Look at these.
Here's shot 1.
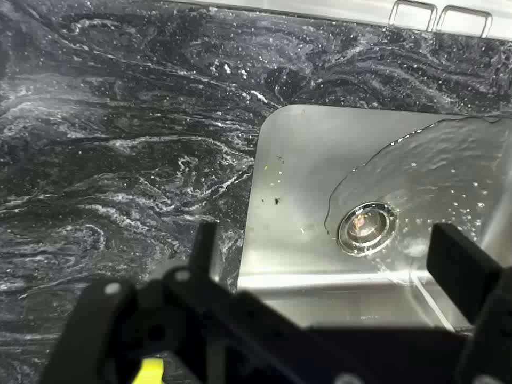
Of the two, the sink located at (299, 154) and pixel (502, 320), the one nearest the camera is pixel (502, 320).
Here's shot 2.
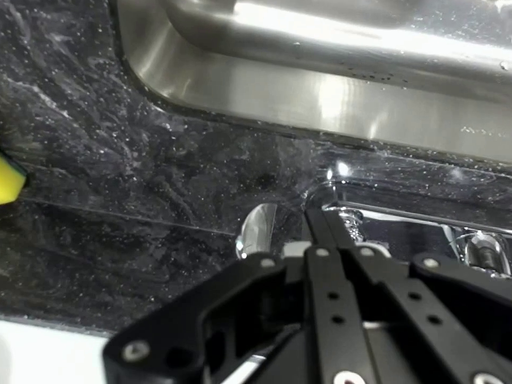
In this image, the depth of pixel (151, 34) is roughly 25.7 cm.
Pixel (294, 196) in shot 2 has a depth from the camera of 30.0 cm.
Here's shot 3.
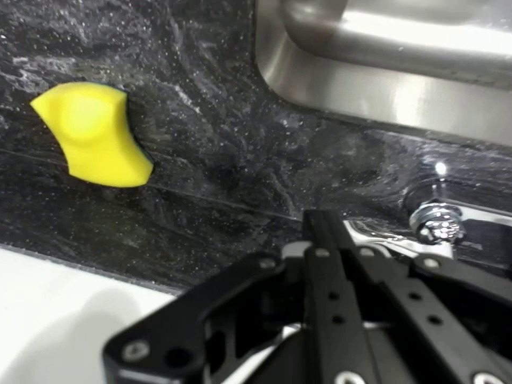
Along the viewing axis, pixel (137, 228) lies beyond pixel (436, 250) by 6.2 cm.
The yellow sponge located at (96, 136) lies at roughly 31.7 cm from the camera.
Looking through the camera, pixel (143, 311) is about 31.9 cm away.
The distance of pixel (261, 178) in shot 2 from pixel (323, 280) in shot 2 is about 18.7 cm.
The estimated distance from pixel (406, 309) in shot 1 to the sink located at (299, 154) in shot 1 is 37.7 cm.
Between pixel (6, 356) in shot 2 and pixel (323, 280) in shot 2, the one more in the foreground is pixel (323, 280) in shot 2.
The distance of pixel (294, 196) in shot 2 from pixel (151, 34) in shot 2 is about 15.1 cm.
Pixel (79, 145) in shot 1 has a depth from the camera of 40.4 cm.
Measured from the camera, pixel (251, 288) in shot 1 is 70.9 cm away.
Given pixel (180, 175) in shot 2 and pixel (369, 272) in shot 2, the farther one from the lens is pixel (180, 175) in shot 2.
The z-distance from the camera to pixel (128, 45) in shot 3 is 28.6 cm.
